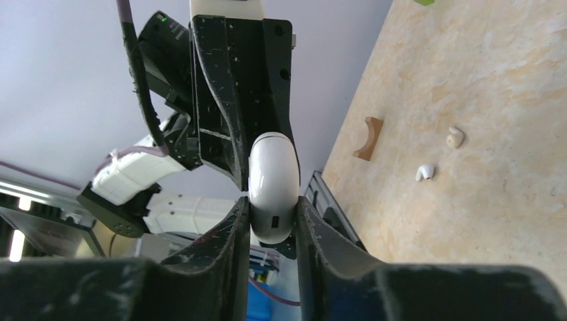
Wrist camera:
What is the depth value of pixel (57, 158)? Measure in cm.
75.0
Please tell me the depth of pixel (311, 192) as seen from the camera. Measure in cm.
78.8
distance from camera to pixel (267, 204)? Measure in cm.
12.9
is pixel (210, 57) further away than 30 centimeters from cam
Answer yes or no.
no
